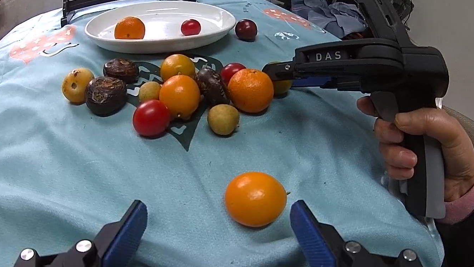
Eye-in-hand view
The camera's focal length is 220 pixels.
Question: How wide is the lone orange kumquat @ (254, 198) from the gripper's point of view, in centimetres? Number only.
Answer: 3.8

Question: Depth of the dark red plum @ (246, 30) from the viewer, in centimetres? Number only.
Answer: 33.5

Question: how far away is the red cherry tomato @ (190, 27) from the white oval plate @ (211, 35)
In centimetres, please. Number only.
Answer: 5.9

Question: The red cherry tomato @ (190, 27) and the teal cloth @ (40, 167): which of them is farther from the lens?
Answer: red cherry tomato

